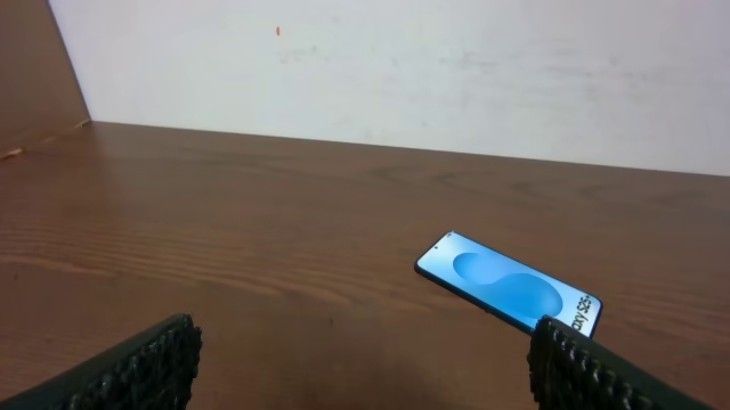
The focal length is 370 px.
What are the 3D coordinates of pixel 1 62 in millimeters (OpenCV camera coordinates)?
(-485, -190, 488)

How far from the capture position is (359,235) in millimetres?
403

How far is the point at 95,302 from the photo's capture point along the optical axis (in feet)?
0.992

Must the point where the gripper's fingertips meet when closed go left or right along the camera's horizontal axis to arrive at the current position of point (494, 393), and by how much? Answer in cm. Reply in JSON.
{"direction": "right", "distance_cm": 8.9}

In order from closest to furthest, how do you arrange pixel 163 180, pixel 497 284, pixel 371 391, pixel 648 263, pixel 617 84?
pixel 371 391 → pixel 497 284 → pixel 648 263 → pixel 163 180 → pixel 617 84

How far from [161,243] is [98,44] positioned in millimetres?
402

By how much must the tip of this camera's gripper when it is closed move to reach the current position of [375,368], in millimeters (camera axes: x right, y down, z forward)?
(6, 85, 173)

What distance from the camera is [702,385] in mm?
270

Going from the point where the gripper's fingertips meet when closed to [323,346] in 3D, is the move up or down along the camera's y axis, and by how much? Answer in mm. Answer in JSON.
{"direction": "down", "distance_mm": 74}

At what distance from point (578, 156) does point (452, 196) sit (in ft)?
0.866

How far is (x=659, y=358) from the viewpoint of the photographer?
11.37 inches

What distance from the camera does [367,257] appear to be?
0.372m

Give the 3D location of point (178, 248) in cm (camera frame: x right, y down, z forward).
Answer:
(-18.8, 4.3, 36.5)

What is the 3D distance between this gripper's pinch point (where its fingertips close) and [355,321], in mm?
216

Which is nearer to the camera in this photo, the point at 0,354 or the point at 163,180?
the point at 0,354

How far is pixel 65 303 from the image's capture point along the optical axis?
0.982 ft

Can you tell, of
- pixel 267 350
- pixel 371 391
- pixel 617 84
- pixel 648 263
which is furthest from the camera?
pixel 617 84

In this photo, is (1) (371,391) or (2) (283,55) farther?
(2) (283,55)

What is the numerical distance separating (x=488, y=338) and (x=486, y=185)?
0.268 metres

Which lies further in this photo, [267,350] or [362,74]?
[362,74]

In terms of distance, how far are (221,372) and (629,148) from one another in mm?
642

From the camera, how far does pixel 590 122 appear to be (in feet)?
1.851

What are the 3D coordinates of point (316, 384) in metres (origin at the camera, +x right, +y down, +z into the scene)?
(-0.036, 0.124, 0.255)

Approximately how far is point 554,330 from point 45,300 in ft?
1.248

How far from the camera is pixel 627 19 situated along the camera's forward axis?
0.491 metres

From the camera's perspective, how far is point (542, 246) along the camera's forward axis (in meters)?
0.403

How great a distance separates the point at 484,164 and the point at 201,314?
442 millimetres
